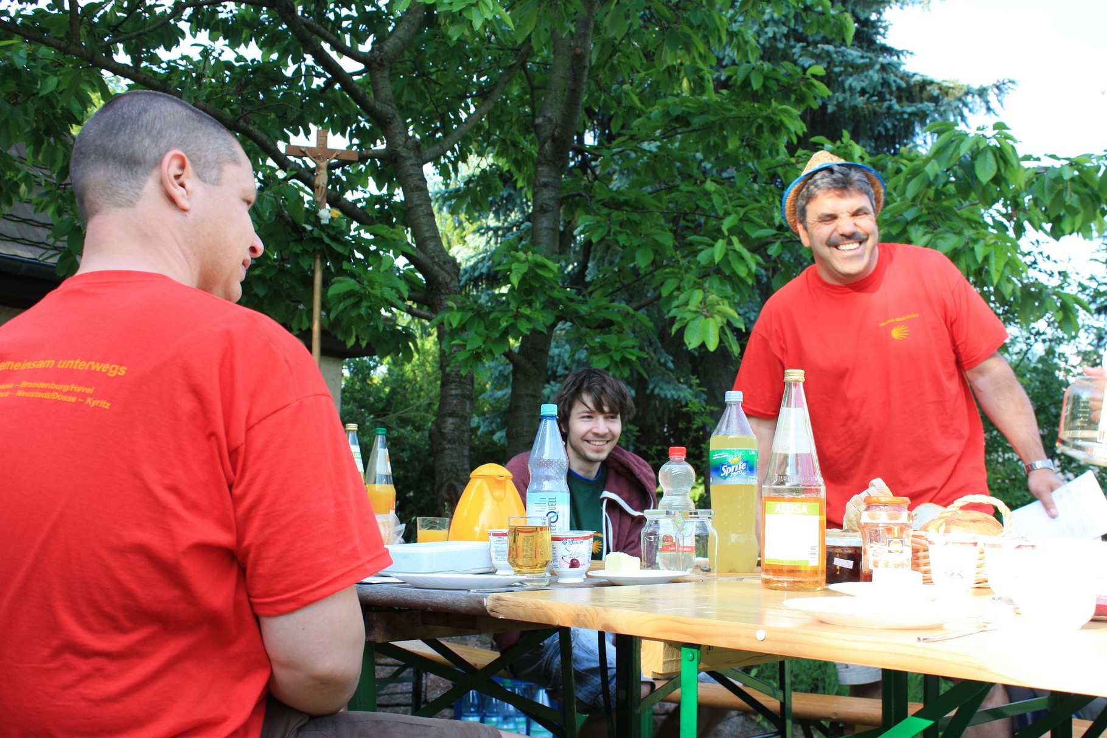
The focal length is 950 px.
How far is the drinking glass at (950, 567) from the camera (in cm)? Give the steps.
Edges: (953, 534), (953, 593)
Physical size ≈ 10.3 cm
Size in the image = 593 - 534 = 59 px
Distance from the camera = focal length * physical size / size in the image = 950 * 10.3 / 59 = 165.8 cm
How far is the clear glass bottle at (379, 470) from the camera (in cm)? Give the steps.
Edges: (376, 428), (390, 513)
Physical size ≈ 27.3 cm
Size in the image = sqrt((390 - 376)^2 + (513 - 428)^2) = 86 px
Distance from the camera = focal length * physical size / size in the image = 950 * 27.3 / 86 = 301.6 cm
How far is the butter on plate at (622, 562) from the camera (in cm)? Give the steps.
Edges: (604, 562), (640, 562)
Physical size ≈ 8.4 cm
Size in the image = 640 - 604 = 36 px
Distance from the camera = focal length * physical size / size in the image = 950 * 8.4 / 36 = 221.7 cm
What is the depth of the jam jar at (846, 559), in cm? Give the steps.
Edges: (843, 531), (843, 582)
Physical size ≈ 10.7 cm
Size in the image = 582 - 531 = 51 px
Distance from the camera = focal length * physical size / size in the image = 950 * 10.7 / 51 = 199.3 cm
